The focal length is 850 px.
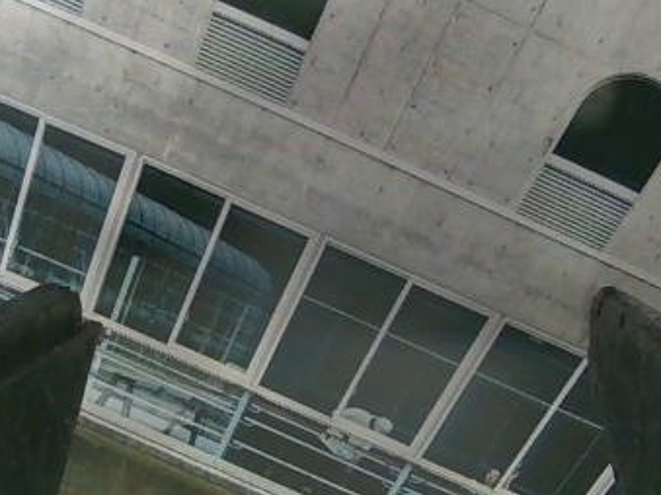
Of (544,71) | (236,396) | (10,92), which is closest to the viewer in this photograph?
(544,71)

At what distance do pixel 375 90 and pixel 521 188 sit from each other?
3.0 centimetres

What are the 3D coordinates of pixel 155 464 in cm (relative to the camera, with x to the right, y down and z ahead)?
(-3.9, 4.8, 19.2)

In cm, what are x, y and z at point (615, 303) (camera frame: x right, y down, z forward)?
(4.6, 0.9, 13.4)

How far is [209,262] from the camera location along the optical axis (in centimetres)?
16.4

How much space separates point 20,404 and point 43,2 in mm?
69

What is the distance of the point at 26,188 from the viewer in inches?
6.47

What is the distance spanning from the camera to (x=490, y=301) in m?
0.156

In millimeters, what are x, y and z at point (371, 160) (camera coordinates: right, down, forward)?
(7, -15, 147)

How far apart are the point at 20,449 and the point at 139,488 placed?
77 millimetres

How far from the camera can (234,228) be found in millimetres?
159

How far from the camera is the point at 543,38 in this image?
0.131 meters

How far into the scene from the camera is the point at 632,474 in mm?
126

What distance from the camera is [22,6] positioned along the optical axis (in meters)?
0.147

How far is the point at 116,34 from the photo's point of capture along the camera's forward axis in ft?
0.478

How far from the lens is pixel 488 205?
5.77 inches

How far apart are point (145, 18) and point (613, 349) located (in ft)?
0.313

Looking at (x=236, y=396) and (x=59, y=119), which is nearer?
(x=59, y=119)

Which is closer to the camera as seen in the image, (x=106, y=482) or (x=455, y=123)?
(x=455, y=123)

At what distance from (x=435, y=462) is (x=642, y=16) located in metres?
0.098

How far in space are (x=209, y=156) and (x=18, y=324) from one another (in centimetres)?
4.7

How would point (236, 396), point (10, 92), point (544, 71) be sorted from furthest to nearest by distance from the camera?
point (236, 396) → point (10, 92) → point (544, 71)
